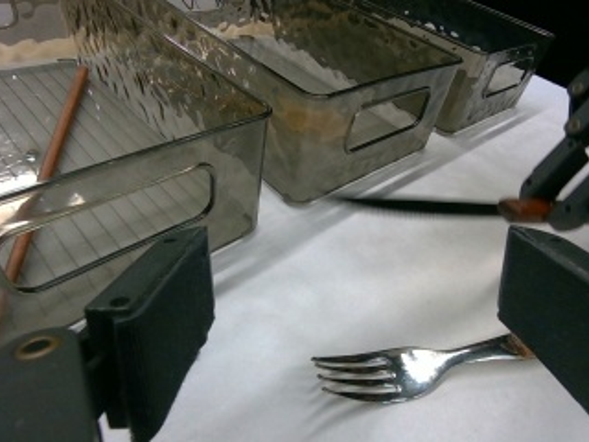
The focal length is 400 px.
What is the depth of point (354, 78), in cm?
37.1
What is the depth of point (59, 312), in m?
0.16
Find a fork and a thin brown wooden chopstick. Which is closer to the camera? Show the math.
Fork: pixel (387, 376), depth ≈ 18.0 cm
Thin brown wooden chopstick: pixel (50, 161), depth ≈ 23.2 cm
Depths: 18.0 < 23.2
Closer: fork
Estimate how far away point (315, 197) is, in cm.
26.0
